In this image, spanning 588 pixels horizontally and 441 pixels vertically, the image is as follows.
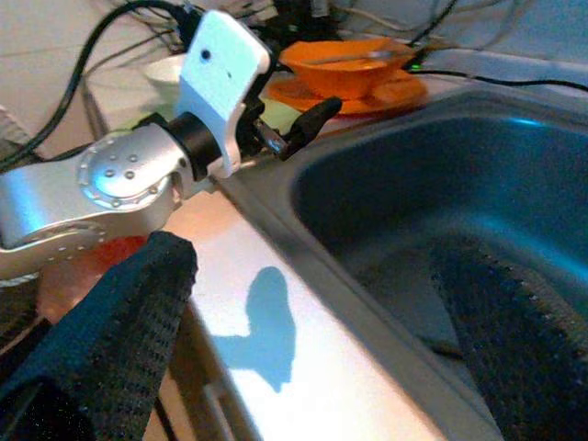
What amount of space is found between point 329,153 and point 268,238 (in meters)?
0.165

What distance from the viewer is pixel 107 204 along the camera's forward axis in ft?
0.682

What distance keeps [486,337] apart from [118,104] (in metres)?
0.674

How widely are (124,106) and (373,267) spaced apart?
18.77 inches

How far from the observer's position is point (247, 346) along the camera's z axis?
204 mm

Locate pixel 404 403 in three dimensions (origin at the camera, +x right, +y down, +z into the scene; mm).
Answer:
(51, 87, 170)

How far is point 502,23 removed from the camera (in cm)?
52.4

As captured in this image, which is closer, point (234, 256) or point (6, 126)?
point (234, 256)

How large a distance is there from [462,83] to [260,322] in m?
0.514

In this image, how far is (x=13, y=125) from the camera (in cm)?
52.1

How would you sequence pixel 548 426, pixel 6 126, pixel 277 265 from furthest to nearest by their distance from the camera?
1. pixel 6 126
2. pixel 277 265
3. pixel 548 426

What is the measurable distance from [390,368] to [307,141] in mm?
160

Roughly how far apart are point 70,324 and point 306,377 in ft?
0.481

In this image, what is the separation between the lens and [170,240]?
0.094 m

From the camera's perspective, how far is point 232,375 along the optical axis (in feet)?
0.629

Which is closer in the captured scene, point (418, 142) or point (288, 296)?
point (288, 296)

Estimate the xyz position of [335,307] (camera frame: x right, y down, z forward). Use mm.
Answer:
(25, 55, 221)

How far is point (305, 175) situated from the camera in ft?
1.263

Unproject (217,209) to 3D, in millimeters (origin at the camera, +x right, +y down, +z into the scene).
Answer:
(-67, -6, 324)

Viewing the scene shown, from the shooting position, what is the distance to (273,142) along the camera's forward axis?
0.265 m

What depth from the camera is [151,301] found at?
7.3 centimetres

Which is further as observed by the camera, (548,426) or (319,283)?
(319,283)

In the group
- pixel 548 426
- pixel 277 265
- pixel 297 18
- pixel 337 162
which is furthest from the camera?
pixel 297 18
